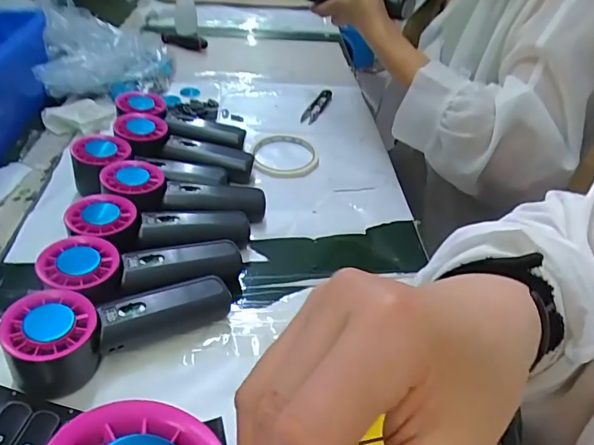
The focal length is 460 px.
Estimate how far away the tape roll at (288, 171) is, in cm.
58.5
